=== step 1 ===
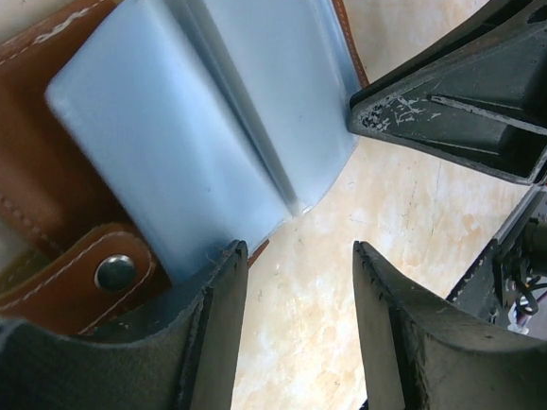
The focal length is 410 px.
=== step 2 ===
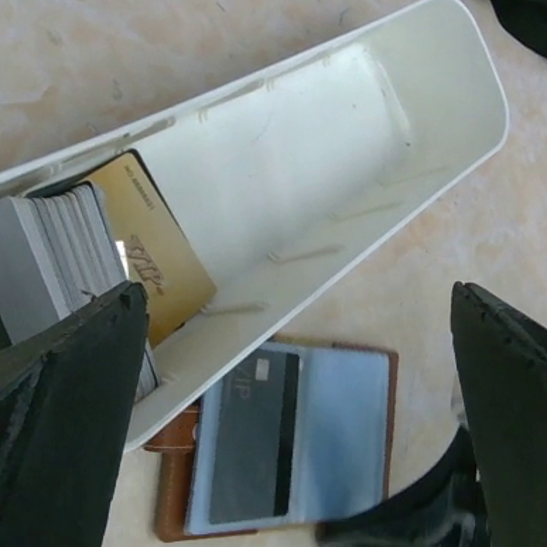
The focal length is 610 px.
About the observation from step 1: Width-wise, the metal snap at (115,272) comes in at one centimetre.
